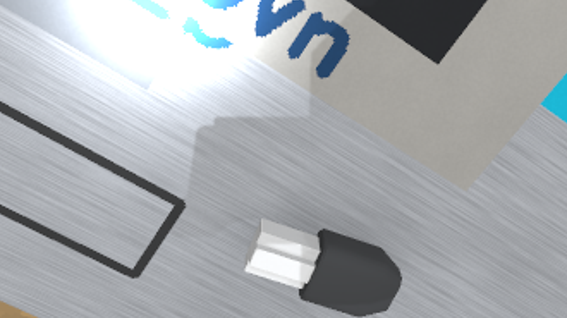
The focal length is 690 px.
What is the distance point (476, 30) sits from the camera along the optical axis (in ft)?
0.50

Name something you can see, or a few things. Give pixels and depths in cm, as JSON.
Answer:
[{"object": "plug", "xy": [325, 269], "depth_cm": 16.1}]

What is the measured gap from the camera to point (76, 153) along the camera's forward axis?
16.2cm

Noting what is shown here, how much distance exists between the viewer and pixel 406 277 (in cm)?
17.8

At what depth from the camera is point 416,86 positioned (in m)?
0.16

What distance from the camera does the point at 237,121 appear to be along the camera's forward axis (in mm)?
160

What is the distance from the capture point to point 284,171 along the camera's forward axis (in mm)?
165
